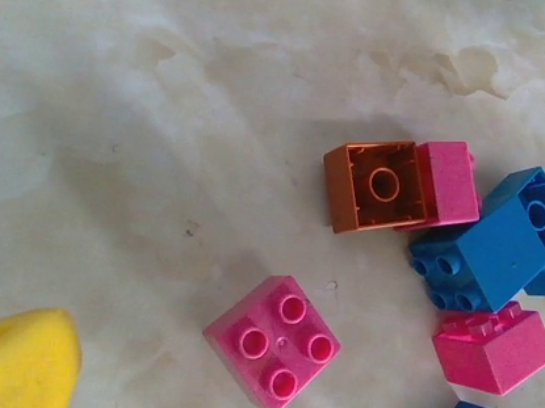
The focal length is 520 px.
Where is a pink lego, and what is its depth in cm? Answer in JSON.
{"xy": [272, 343], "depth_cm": 16.5}
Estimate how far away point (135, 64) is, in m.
0.18
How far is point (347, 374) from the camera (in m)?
0.19
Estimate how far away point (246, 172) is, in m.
0.19
